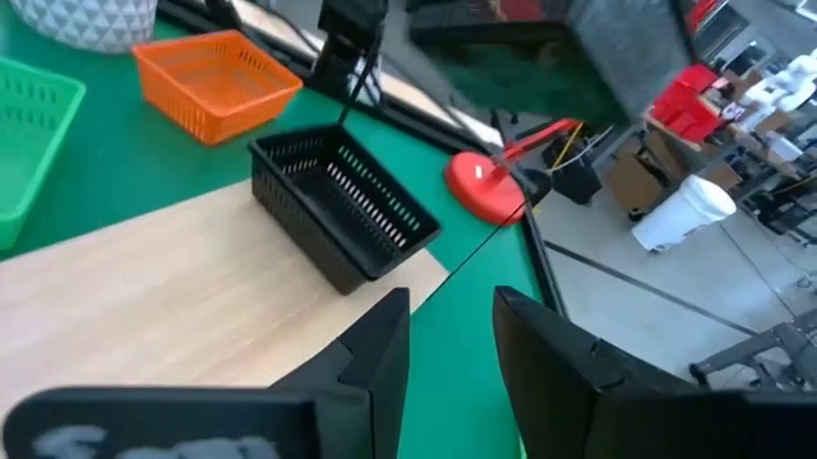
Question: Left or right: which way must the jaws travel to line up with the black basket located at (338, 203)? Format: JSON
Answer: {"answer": "left"}

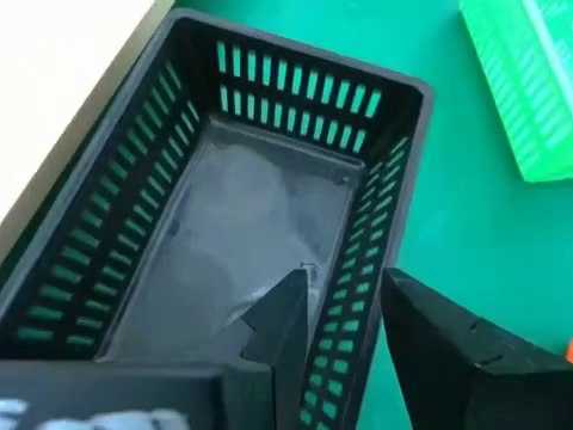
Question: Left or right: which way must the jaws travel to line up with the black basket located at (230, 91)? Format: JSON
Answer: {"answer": "left"}

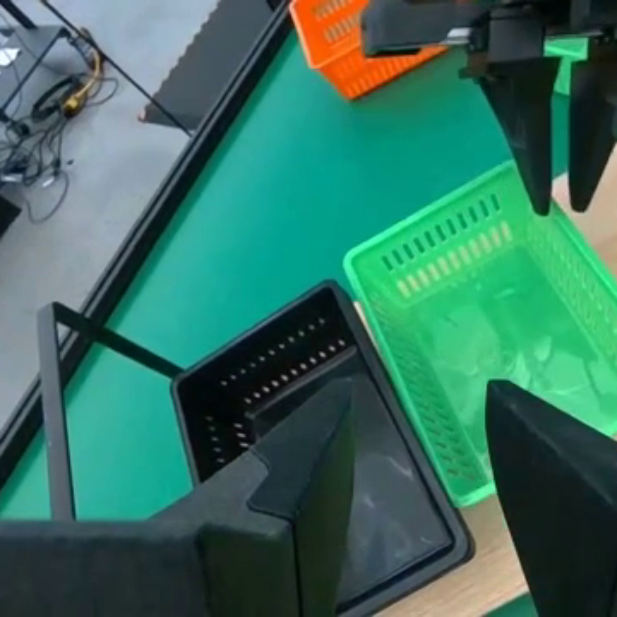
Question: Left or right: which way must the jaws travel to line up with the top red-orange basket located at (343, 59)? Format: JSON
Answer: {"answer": "left"}

